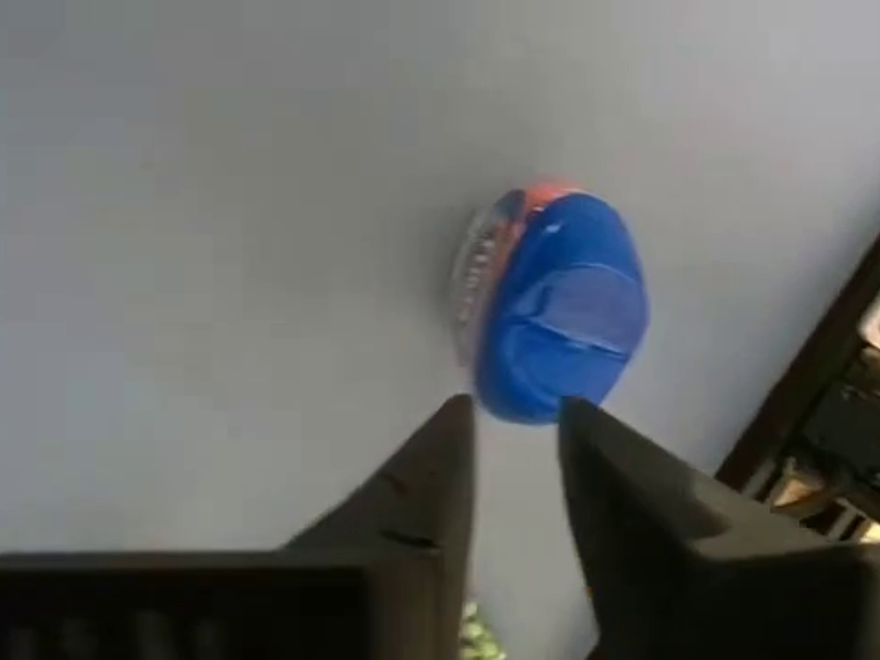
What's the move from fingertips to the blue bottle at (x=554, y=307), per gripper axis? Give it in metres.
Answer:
right: 0.009 metres, up: 0.009 metres and forward: 0.046 metres
